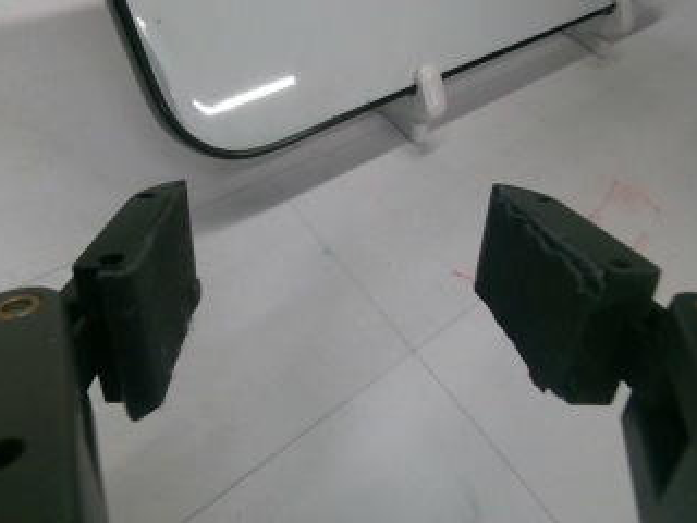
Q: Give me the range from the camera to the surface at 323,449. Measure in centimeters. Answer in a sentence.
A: I'd say 14.3 cm.
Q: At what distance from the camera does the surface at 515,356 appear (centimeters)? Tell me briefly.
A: Looks like 17.8 cm.
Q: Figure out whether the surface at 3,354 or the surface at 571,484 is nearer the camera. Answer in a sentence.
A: The surface at 3,354 is in front.
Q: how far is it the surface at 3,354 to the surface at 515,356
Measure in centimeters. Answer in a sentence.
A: The distance is about 16.1 cm.
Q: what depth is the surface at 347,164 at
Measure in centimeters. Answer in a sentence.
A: I'd estimate 21.0 cm.
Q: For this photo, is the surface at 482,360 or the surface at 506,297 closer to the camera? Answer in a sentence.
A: The surface at 506,297 is nearer the lens.
